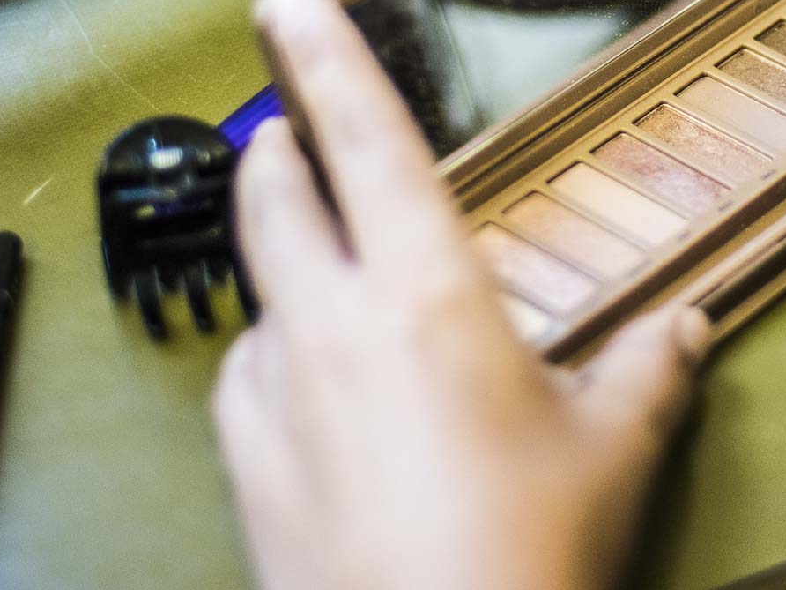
**Question:** What's the depth to the black hair claw clip?
**Answer:** 43.9 cm.

